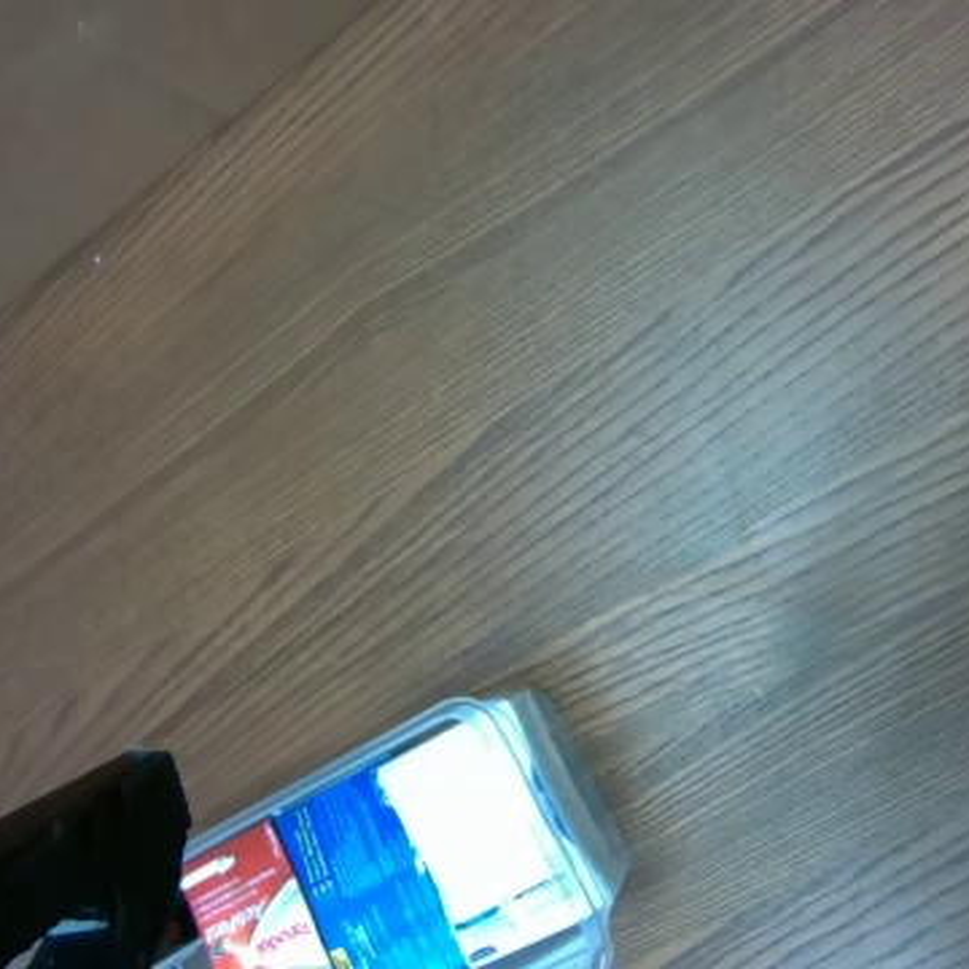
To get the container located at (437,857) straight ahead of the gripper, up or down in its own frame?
down
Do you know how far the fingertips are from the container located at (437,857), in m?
0.379
